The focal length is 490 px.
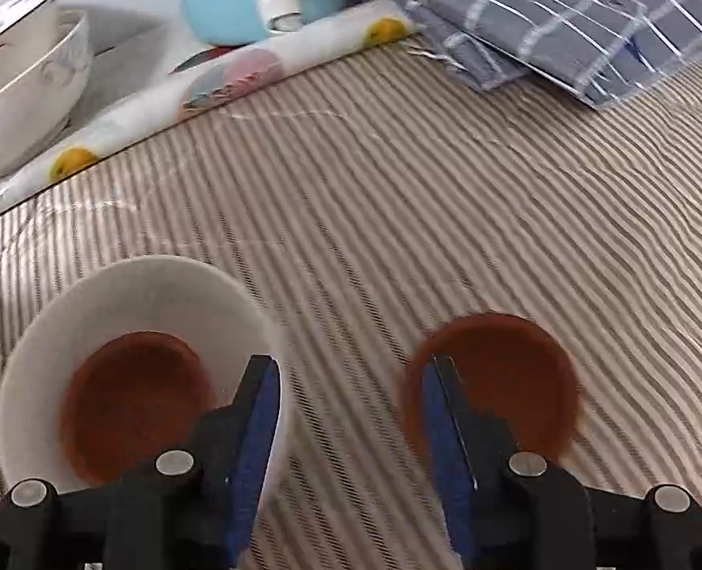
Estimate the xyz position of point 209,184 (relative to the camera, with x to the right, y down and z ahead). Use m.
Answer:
(-0.087, -0.061, 0.289)

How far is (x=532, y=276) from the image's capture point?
0.238 m

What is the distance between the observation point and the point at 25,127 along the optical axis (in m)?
0.270

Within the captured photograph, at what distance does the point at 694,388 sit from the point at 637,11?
31.2cm

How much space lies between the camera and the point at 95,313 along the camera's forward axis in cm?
19.2

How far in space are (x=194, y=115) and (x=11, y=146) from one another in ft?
0.451

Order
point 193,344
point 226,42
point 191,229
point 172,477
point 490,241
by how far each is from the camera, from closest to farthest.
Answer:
point 172,477 < point 193,344 < point 490,241 < point 191,229 < point 226,42

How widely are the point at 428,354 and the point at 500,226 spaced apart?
9.8 centimetres

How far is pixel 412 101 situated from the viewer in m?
0.314

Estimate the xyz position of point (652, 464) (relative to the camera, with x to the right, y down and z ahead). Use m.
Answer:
(0.134, 0.083, 0.181)

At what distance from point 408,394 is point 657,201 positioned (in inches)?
7.74

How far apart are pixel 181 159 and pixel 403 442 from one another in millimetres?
226

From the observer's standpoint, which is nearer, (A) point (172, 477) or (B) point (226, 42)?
(A) point (172, 477)

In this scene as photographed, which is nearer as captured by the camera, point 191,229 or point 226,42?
point 191,229

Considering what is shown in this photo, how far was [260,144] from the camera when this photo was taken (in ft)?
0.999

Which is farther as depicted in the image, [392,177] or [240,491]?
[392,177]

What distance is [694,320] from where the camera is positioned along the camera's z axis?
0.214 m

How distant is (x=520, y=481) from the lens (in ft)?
0.256

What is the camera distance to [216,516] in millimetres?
69

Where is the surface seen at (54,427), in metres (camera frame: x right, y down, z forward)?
(-0.124, 0.062, 0.175)

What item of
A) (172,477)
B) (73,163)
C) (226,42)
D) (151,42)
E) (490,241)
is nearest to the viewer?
(172,477)

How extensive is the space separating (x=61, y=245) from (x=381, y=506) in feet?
0.802

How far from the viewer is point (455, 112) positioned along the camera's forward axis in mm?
306
